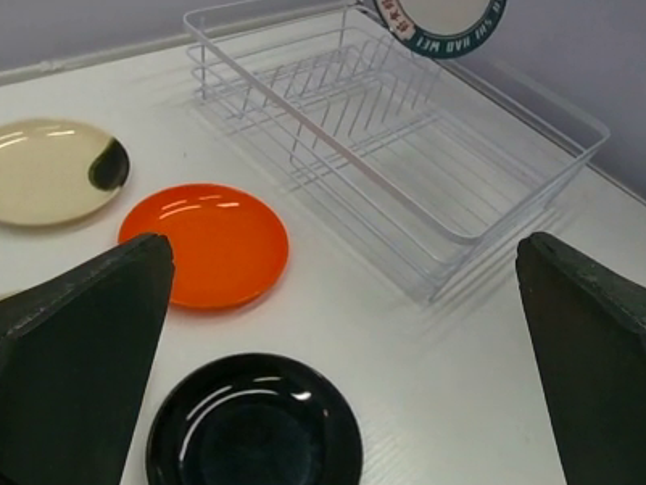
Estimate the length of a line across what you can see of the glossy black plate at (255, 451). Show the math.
Real span ≈ 14.7 cm
Opposite edges: (147, 451), (361, 451)
Apparent span = 361 - 147 = 214 px
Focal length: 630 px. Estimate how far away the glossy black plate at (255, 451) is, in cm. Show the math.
Depth = focal length * real span / apparent span = 630 * 14.7 / 214 = 43.3 cm
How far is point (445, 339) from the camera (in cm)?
57.1
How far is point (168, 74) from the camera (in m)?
0.776
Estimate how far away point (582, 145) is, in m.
0.903
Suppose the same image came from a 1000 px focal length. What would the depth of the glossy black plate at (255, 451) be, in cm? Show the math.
Depth = focal length * real span / apparent span = 1000 * 14.7 / 214 = 68.7 cm
